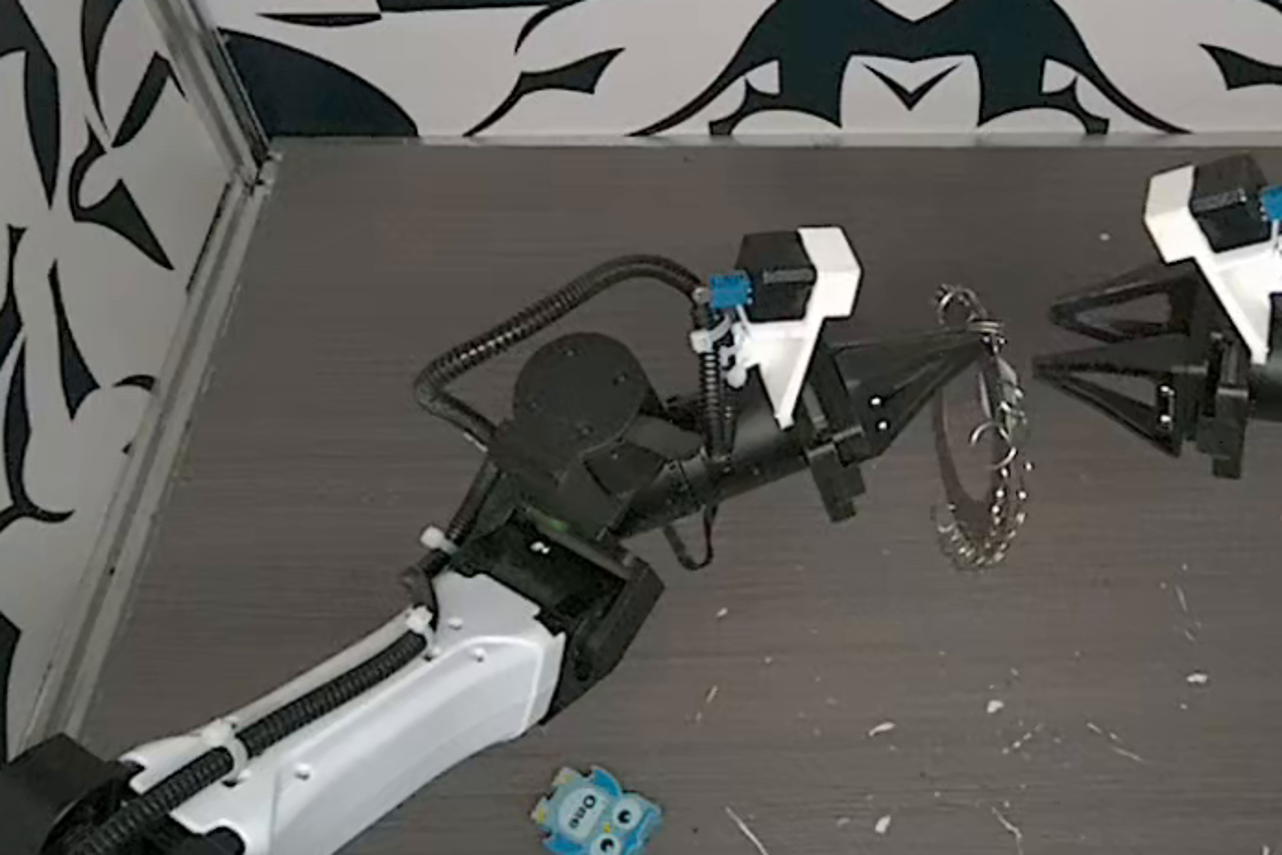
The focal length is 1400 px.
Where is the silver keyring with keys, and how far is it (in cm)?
(1053, 565), 97.3 cm
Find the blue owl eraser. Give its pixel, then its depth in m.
(592, 817), 0.850 m
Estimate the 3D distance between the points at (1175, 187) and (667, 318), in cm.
22.7
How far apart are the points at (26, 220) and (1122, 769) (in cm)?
81.9
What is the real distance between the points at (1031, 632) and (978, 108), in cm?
49.8
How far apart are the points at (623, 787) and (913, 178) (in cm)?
58.9
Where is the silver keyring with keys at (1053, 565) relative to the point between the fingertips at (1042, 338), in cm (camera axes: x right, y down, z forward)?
4.6, 16.9, 28.4
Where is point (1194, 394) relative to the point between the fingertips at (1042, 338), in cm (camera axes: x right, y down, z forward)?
6.0, 2.3, -5.9
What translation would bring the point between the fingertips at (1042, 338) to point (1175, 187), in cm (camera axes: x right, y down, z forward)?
4.7, -6.9, -8.0
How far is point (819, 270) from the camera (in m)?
0.600
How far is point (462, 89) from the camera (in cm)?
122.3
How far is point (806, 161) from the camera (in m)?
1.259
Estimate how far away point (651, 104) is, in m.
1.241
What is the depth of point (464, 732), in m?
0.571
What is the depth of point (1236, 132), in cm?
126.3
